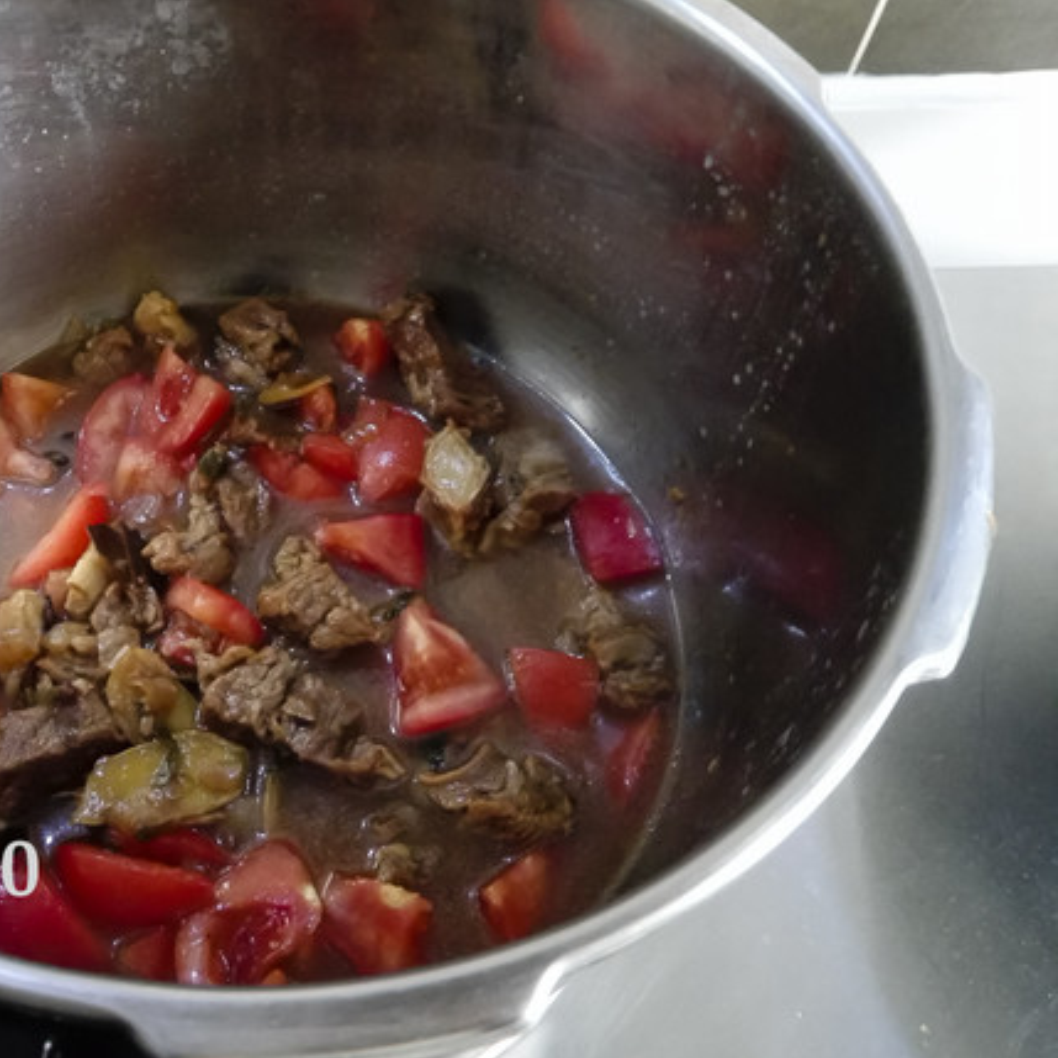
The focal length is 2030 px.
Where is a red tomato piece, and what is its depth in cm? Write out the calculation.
Pixel: (129, 886)
Edges: (53, 861), (208, 903)
Span in the image = √((208 − 53)² + (903 − 861)²) = 161 px
Real span ≈ 3.5 cm
Distance = focal length × real span / span in the image = 2030 × 3.5 / 161 = 44.1 cm
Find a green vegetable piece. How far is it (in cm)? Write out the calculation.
Pixel: (164, 783)
Edges: (77, 807), (245, 760)
Span in the image = √((245 − 77)² + (807 − 760)²) = 174 px
Real span ≈ 3.9 cm
Distance = focal length × real span / span in the image = 2030 × 3.9 / 174 = 45.5 cm
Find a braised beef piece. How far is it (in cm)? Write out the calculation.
Pixel: (292, 713)
Edges: (200, 662), (405, 773)
Span in the image = √((405 − 200)² + (773 − 662)²) = 233 px
Real span ≈ 5.3 cm
Distance = focal length × real span / span in the image = 2030 × 5.3 / 233 = 46.2 cm
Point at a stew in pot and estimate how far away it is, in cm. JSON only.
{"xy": [262, 649], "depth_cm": 47.8}
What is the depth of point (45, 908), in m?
0.442
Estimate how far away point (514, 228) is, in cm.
51.5
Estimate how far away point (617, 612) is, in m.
0.496
